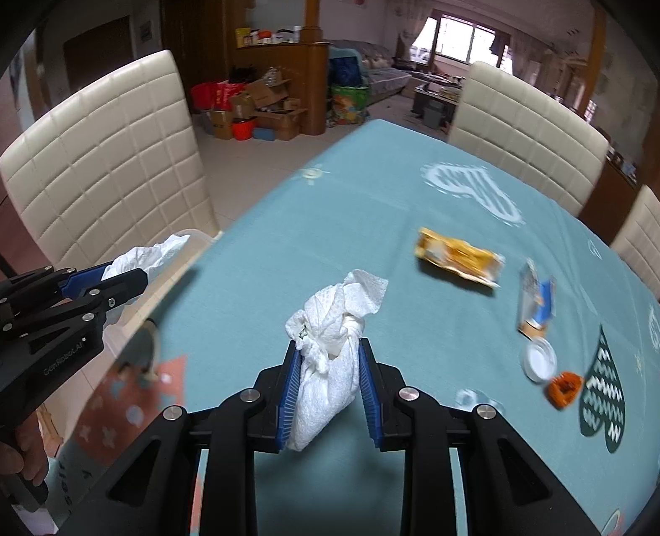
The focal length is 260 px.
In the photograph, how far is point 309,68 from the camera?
1604 millimetres

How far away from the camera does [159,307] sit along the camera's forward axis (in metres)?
0.183

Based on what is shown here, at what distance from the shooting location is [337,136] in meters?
2.097

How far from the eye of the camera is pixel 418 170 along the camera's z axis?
33.2 cm

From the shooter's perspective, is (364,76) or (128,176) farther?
(364,76)

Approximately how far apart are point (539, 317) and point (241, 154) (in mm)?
2112

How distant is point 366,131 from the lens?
1.342ft

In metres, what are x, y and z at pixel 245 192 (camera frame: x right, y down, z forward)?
(-0.529, -0.484, 1.525)

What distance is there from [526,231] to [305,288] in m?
0.308

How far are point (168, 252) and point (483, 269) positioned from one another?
0.867 feet

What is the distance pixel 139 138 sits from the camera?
336 millimetres

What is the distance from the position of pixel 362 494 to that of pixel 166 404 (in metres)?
0.144

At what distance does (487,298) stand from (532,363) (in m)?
0.077

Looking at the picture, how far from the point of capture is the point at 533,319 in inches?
7.45

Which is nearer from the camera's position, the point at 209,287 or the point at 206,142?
the point at 209,287

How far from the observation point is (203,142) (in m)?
2.024

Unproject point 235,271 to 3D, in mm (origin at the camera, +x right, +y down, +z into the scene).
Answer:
(-81, 3, 209)

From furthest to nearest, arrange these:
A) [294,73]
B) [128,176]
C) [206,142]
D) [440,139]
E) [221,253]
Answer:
1. [440,139]
2. [206,142]
3. [294,73]
4. [128,176]
5. [221,253]

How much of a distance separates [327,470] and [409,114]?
3524mm

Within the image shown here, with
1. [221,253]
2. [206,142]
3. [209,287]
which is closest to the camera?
[209,287]

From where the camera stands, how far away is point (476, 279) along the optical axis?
0.205 meters

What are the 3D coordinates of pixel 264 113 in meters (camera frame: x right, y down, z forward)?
(-0.540, -1.305, 1.835)

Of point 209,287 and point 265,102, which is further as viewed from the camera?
point 265,102
